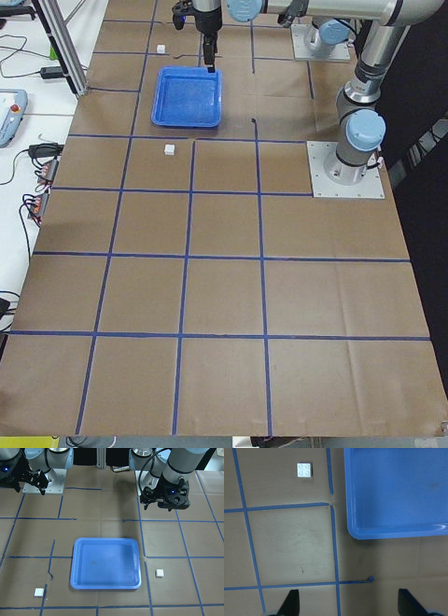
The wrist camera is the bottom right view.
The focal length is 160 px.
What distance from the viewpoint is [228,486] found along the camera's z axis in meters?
0.432

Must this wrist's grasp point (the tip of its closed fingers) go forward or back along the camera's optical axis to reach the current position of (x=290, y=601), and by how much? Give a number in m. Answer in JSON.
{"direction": "back", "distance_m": 0.039}

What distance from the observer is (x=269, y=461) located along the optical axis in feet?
1.376

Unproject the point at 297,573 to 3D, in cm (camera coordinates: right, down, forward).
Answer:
(-11.8, 12.3, 48.8)

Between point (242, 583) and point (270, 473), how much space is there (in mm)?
340

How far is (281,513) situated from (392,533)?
30.5 centimetres

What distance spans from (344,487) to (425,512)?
231 millimetres

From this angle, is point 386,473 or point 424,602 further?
point 424,602

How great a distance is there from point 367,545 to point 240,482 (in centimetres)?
38.4

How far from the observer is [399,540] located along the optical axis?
1.521 ft

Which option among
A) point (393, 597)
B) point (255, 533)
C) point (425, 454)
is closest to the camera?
point (425, 454)

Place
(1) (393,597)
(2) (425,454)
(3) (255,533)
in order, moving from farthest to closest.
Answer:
(1) (393,597), (3) (255,533), (2) (425,454)

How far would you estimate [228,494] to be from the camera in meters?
0.437

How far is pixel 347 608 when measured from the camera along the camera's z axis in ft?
1.688

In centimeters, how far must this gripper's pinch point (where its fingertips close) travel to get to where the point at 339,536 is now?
30.6

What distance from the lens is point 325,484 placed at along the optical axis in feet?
1.415

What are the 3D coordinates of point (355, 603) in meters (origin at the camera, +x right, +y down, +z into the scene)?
(0.058, 0.224, 0.511)

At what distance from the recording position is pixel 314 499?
44.0 centimetres

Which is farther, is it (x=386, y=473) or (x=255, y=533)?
(x=255, y=533)

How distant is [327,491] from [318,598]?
1.063ft

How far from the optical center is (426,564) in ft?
1.572

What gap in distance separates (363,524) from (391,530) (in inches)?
3.02

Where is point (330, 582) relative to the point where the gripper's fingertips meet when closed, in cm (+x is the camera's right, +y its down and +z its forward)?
(-3.1, 9.6, 33.5)

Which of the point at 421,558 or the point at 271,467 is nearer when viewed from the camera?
the point at 271,467

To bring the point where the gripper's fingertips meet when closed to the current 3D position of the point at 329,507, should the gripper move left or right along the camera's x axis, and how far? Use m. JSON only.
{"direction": "left", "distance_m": 0.033}

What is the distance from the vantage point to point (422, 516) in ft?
1.462

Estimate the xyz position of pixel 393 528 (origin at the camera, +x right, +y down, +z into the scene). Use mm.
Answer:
(155, -11, 447)
